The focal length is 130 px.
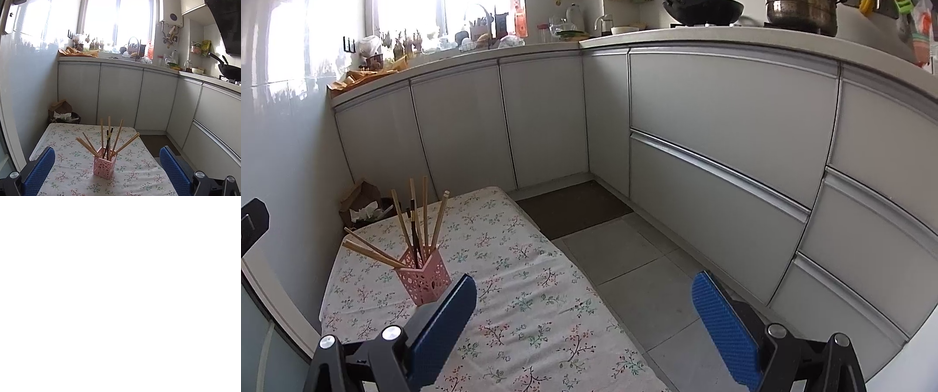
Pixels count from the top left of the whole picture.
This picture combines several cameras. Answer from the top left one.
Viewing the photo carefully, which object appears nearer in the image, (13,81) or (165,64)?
(13,81)

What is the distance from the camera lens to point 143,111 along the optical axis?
52.20 inches

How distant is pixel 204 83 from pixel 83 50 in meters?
1.47

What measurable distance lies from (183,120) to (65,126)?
3.389 ft

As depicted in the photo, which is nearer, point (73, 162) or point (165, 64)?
point (73, 162)

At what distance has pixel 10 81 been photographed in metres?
0.43

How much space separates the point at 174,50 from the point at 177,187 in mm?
1963

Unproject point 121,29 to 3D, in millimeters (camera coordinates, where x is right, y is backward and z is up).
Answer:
(33, -1704, 999)

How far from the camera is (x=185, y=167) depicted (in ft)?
0.25

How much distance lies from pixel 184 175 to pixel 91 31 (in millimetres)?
1939

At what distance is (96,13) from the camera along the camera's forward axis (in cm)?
160.1

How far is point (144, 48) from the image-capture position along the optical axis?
1689 millimetres

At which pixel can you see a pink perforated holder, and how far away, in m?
(104, 163), 0.425 m

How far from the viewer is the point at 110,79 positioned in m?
1.19

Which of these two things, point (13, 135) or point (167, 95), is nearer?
point (13, 135)

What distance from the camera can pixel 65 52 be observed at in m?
1.16

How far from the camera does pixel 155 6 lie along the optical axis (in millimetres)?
1559

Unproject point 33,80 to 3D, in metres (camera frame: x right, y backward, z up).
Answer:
(-0.532, -0.666, 0.124)
